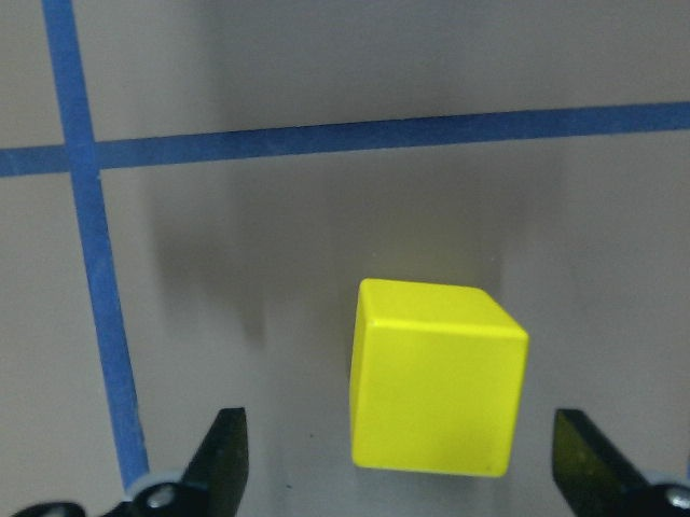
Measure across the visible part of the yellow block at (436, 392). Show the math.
Physical span ~ 6.6 cm
Edges: (429, 472), (446, 284)
Span in pixels = sqrt((446 - 429)**2 + (472 - 284)**2) = 189 px
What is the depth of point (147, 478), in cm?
20.5
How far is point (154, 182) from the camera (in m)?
0.187
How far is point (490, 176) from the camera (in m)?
0.190
